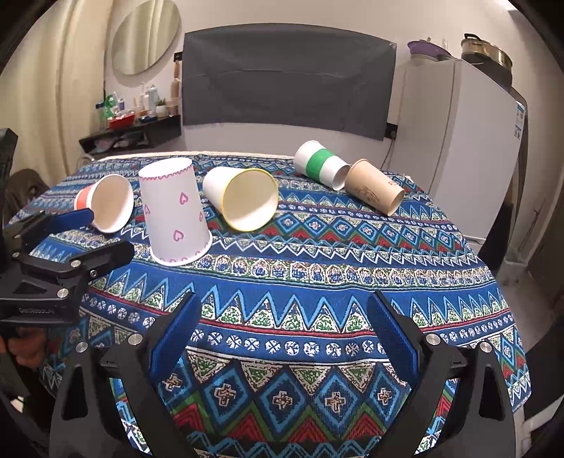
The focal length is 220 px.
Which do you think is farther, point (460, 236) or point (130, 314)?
point (460, 236)

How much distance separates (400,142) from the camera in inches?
37.18

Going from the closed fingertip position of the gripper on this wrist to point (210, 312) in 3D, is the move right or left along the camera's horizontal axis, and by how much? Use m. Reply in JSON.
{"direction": "left", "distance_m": 0.058}

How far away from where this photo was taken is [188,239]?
0.638 ft

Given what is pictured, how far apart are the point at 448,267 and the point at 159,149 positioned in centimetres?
147.3

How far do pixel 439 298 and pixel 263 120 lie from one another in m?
1.124

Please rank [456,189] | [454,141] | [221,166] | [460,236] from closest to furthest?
[460,236]
[221,166]
[454,141]
[456,189]

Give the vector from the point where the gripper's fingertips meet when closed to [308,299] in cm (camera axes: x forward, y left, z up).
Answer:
(5.3, -2.2, -1.9)

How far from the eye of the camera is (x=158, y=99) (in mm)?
970

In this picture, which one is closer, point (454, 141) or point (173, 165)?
point (173, 165)

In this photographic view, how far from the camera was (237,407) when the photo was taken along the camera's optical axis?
10.1cm

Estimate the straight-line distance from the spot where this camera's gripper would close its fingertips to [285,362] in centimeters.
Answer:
5.3

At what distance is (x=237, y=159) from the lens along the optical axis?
0.484 metres

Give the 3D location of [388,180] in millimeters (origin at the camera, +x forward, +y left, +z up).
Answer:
(301, -166, 84)

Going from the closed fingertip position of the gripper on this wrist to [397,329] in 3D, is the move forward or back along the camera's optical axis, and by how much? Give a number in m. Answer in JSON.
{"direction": "back", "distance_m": 0.053}

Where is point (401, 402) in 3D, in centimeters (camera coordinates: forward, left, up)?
(10.0, -8.5, -11.8)

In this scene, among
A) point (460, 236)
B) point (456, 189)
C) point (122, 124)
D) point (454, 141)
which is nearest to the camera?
point (460, 236)

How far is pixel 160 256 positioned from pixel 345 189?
0.969 feet

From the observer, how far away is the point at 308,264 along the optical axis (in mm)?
217

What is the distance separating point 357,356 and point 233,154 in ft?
1.725

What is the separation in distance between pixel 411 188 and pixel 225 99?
3.394 ft

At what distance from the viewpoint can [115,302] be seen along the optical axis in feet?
0.490

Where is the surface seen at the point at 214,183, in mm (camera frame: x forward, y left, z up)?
(246, 80, 61)

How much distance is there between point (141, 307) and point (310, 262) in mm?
168

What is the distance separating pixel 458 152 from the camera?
547mm

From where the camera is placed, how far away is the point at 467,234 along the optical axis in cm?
72.1

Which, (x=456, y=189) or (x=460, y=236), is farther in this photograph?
(x=456, y=189)
